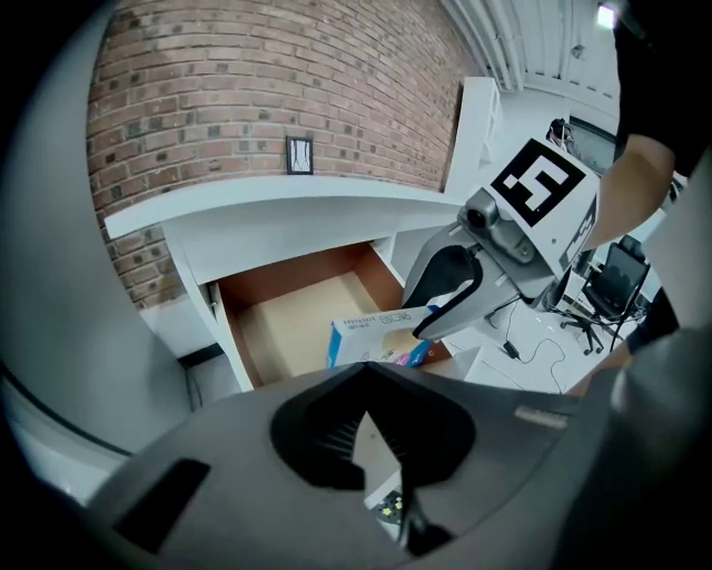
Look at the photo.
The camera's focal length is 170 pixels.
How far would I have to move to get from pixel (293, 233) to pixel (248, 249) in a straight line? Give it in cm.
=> My estimate is 5.3 centimetres.
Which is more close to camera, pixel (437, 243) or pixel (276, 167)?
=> Going with pixel (437, 243).
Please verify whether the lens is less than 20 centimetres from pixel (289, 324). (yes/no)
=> No
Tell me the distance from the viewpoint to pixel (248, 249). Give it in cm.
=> Roughly 16.0 centimetres from the viewpoint.
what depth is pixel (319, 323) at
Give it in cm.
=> That's 32.1 centimetres.
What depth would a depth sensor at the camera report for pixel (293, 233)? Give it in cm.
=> Depth: 18.5 centimetres.
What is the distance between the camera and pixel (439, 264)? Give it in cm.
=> Looks like 17.6 centimetres.
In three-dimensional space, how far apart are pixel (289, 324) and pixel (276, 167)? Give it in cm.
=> 61.5 centimetres or so.
